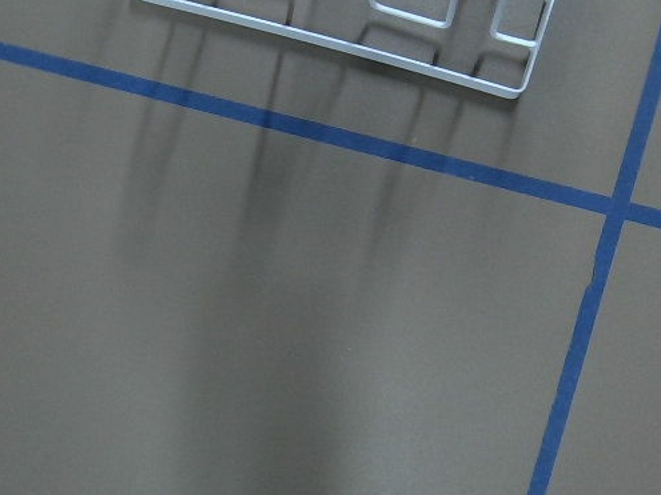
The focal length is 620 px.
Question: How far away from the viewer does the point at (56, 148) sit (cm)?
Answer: about 36.0 cm

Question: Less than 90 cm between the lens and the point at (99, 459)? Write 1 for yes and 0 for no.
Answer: 1

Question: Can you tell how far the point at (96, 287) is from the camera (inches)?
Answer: about 14.2 in

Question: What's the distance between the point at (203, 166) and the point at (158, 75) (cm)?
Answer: about 5.8 cm

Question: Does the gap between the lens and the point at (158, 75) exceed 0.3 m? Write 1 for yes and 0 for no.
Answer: 1

